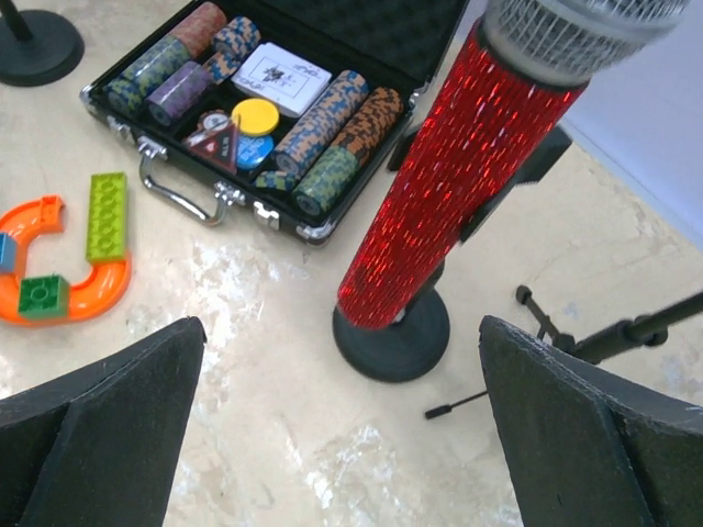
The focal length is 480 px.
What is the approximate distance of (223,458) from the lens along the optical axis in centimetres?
38.9

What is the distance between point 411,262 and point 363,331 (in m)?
0.22

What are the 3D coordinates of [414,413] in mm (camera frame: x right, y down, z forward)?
(56, 133, 423)

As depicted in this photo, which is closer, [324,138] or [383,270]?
[383,270]

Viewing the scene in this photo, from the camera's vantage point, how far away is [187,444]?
1.281 ft

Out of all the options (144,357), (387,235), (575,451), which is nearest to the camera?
(575,451)

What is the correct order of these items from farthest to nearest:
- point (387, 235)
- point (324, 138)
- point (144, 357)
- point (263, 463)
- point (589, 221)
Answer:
point (589, 221) → point (324, 138) → point (263, 463) → point (387, 235) → point (144, 357)

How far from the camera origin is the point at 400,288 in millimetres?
246

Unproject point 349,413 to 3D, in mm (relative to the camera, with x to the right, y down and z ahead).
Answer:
(-2, 132, 416)

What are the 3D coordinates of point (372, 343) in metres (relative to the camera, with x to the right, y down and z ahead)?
(0.019, 0.072, 0.430)

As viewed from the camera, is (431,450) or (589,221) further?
(589,221)

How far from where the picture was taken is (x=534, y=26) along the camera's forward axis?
0.12 metres

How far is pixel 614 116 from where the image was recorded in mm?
565

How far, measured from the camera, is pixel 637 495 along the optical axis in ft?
0.22

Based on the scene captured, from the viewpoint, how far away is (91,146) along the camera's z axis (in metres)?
0.50

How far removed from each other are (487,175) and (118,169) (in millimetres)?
443

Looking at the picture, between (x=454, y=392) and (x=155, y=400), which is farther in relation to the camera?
(x=454, y=392)

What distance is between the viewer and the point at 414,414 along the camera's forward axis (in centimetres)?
42.2

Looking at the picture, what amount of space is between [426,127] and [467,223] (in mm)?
44

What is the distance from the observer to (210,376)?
416 mm

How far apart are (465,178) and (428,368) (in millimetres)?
290

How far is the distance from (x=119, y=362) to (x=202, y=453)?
0.32m

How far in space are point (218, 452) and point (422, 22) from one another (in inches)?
18.14
